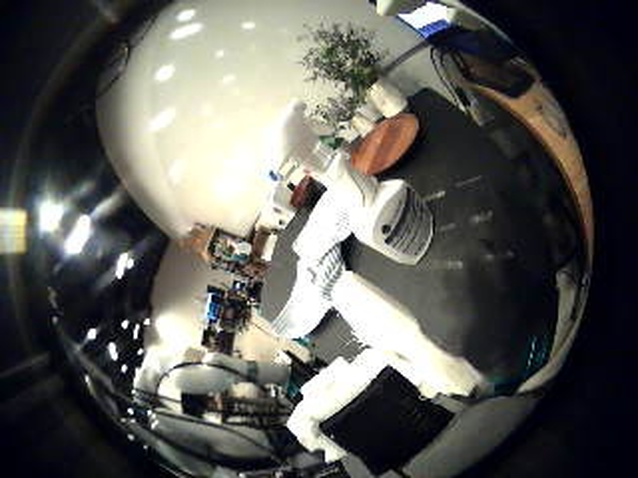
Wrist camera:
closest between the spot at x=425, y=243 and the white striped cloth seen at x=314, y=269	The spot at x=425, y=243
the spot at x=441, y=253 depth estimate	20.1 cm
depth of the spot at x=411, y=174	31.1 cm
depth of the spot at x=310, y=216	67.1 cm
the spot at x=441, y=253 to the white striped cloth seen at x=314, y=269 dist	28.6 cm
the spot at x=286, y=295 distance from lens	60.2 cm
